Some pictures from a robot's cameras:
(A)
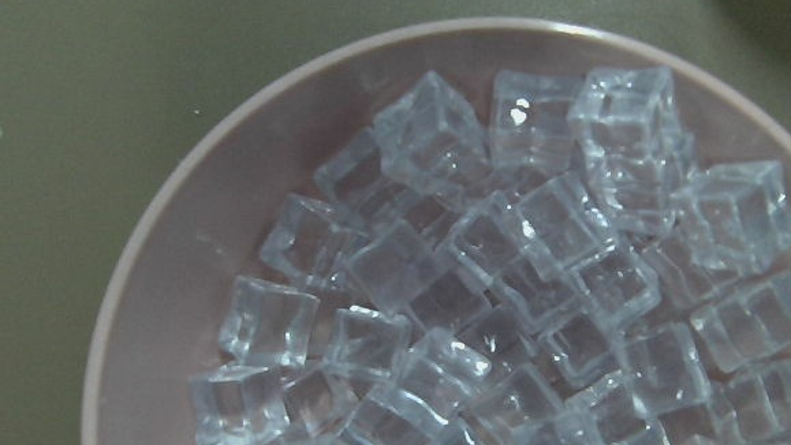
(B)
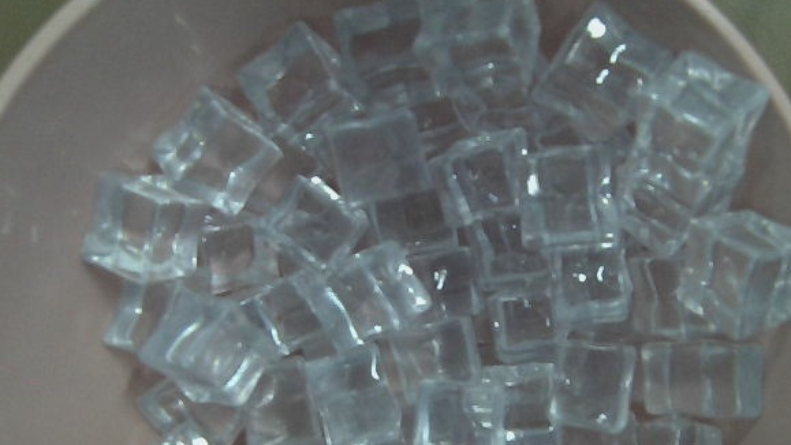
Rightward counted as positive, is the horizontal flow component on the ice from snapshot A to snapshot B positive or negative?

Positive

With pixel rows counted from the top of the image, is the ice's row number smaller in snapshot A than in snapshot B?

Yes

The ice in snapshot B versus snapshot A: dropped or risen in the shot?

Dropped

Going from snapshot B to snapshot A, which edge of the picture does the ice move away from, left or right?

Right

